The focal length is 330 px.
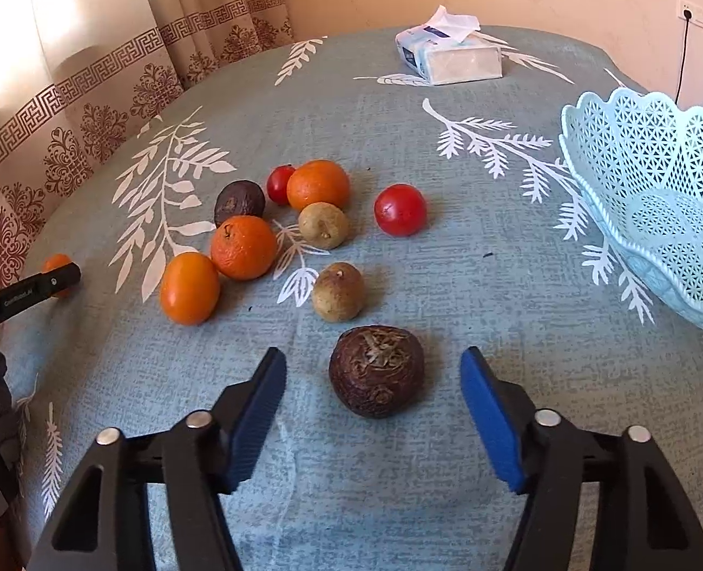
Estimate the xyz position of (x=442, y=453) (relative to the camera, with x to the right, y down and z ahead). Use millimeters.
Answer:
(33, 64, 111)

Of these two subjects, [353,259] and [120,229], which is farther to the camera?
[120,229]

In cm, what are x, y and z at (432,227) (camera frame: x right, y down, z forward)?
(4.6, -3.3, 18.4)

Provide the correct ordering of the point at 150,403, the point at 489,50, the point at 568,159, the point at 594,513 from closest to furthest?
1. the point at 594,513
2. the point at 568,159
3. the point at 150,403
4. the point at 489,50

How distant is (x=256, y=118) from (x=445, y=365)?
0.34 meters

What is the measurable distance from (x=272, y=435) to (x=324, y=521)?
0.143ft

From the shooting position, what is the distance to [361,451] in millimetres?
118

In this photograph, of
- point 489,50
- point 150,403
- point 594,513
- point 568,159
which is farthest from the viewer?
point 489,50

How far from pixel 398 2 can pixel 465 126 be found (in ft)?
3.12

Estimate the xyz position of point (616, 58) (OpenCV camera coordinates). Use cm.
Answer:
(92.3, -79.5, 67.4)

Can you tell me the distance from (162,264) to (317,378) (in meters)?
0.16

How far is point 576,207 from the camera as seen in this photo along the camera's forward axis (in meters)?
0.17

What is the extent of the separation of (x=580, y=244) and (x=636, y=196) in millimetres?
75

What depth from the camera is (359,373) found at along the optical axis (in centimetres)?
12.1

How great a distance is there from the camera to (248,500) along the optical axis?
0.363 ft

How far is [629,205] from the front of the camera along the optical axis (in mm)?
156

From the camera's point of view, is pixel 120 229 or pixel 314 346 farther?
pixel 120 229

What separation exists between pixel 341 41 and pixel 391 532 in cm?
59.5

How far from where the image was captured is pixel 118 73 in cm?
42.7

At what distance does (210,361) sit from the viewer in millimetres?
159

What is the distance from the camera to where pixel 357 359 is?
12.3 cm

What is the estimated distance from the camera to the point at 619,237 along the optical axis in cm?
9.8

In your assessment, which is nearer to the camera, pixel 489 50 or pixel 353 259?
pixel 353 259
